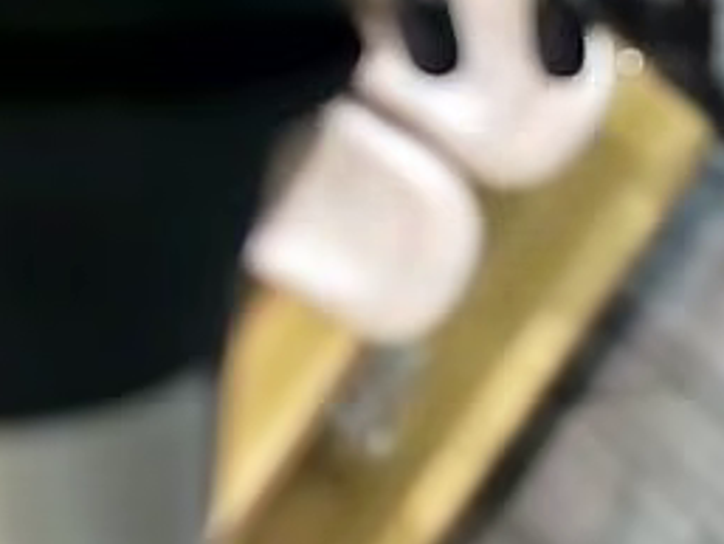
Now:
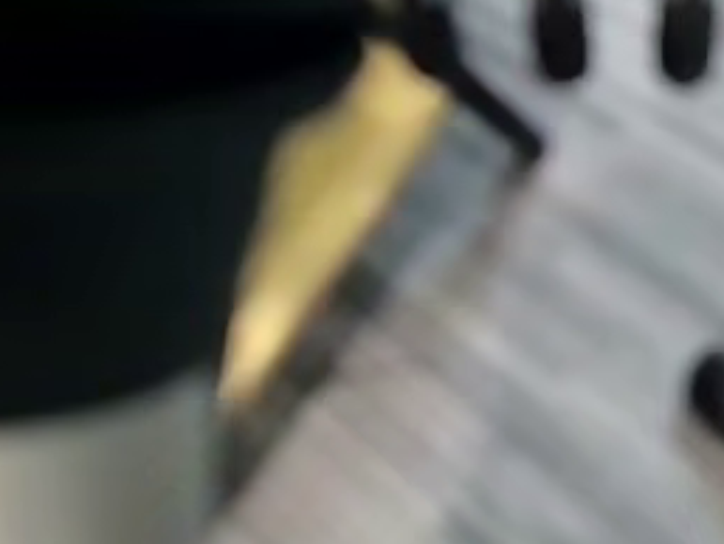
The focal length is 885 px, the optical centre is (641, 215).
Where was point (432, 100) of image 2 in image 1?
[694, 129]
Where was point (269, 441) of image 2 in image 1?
[532, 451]
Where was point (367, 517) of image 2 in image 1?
[626, 527]
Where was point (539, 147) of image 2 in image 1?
out of view
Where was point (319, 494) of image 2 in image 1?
[580, 502]
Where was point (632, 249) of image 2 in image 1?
out of view
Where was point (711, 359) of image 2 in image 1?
out of view
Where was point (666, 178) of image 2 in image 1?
out of view
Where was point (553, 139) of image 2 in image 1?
out of view
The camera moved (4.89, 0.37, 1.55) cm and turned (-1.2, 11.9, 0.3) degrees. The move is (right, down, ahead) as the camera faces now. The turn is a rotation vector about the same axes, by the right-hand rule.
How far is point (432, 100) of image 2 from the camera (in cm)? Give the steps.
Match in image 1: (694, 129)
Lens distortion: small
Without the rotation = (694, 129) rotated by (1.2, -11.9, -0.3) degrees = (509, 110)
Disparity in x = 509 − 432 = 77 px
Pixels from centre = 509 − 641 = -132 px
Depth = (focal length × move right − pixels from centre × move ahead) ÷ disparity = (885 × 4.89 − (-132) × 1.55) ÷ 77 = (4327.65 − (-204.6)) ÷ 77 = 4532.25 ÷ 77 = 58.9 cm
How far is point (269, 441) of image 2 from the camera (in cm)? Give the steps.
Match in image 1: (532, 451)
Lens distortion: small
Without the rotation = (532, 451) rotated by (1.2, -11.9, -0.3) degrees = (340, 443)
Disparity in x = 340 − 269 = 71 px
Pixels from centre = 340 − 641 = -301 px
Depth = (focal length × move right − pixels from centre × move ahead) ÷ disparity = (885 × 4.89 − (-301) × 1.55) ÷ 71 = (4327.65 − (-466.55)) ÷ 71 = 4794.2 ÷ 71 = 67.5 cm
